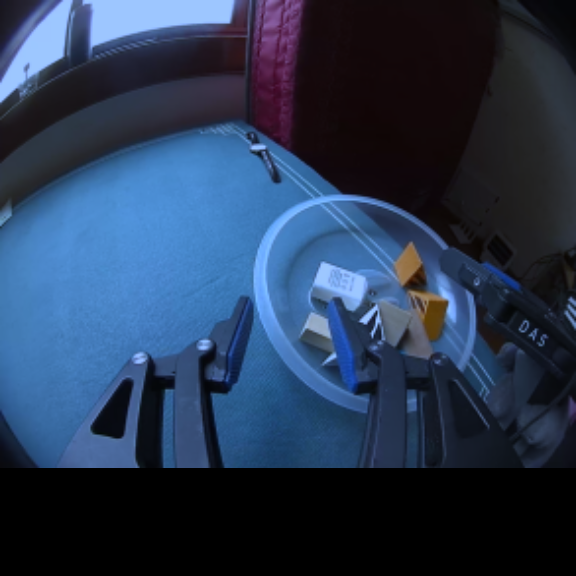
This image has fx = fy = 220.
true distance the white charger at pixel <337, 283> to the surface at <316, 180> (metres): 0.195
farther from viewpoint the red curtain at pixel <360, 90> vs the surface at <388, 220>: red curtain at pixel <360, 90>
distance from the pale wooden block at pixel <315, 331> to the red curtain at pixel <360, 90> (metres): 0.450
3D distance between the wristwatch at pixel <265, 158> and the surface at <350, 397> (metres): 0.321
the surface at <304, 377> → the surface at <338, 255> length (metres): 0.141
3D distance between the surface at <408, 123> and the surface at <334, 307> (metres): 0.672
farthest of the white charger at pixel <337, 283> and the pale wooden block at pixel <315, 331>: white charger
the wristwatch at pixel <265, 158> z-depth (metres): 0.324
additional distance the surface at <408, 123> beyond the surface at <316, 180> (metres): 0.203
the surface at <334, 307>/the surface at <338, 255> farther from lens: surface at <338, 255>
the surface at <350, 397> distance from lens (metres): 0.109
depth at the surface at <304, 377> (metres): 0.118
